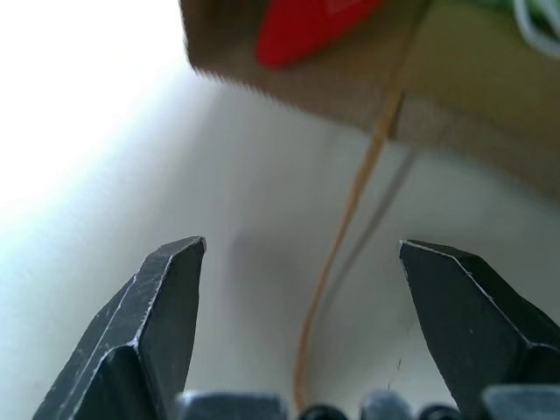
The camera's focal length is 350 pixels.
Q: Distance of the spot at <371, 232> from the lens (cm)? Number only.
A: 10.5
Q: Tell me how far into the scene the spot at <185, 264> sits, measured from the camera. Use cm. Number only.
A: 8.2
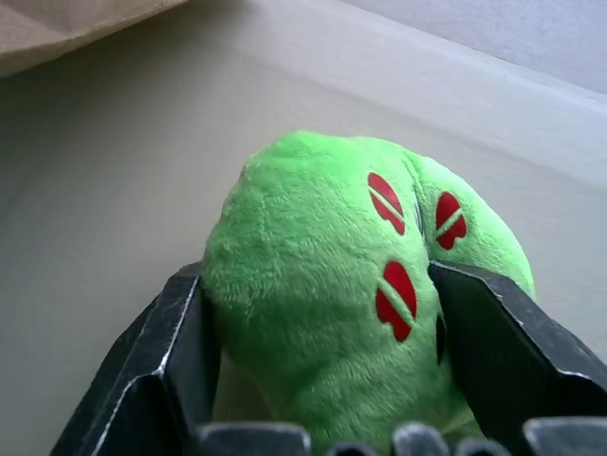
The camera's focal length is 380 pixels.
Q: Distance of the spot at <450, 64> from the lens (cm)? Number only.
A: 16.1
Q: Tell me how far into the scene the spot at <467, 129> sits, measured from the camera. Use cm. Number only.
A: 14.5
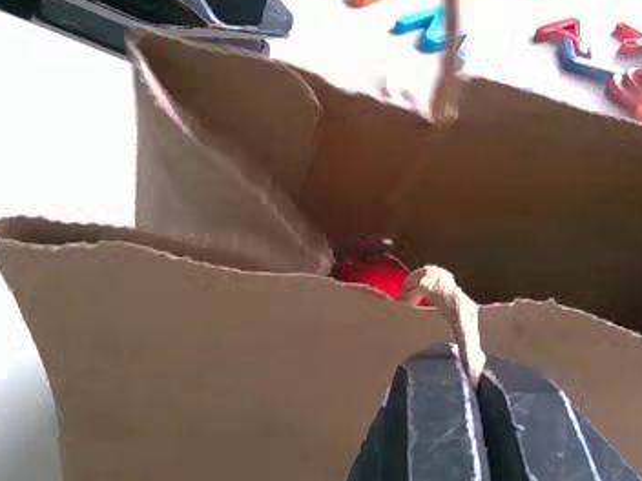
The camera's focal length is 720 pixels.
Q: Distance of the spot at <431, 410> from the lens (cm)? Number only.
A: 7.1
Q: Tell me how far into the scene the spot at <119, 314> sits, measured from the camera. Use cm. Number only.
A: 11.0
